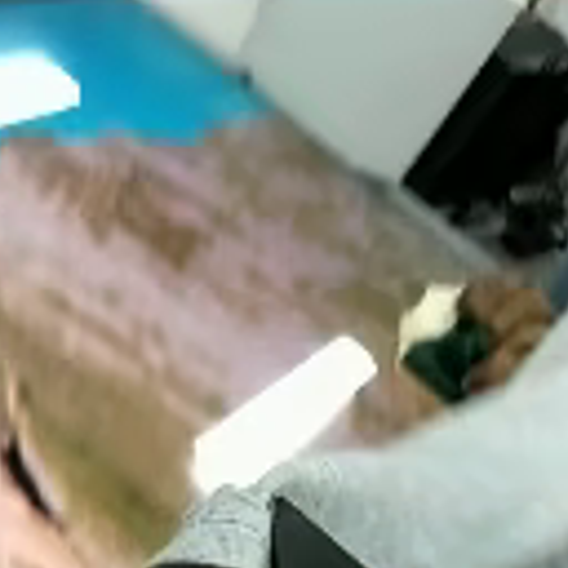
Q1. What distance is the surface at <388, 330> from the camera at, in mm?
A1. 1100

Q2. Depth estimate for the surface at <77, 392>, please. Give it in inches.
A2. 32.0

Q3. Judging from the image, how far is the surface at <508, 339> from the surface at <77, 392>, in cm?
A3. 45.5

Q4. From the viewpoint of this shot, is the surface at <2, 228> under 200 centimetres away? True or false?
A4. true

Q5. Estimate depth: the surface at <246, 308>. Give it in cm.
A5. 100.8

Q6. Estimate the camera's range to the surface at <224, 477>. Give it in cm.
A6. 82.7

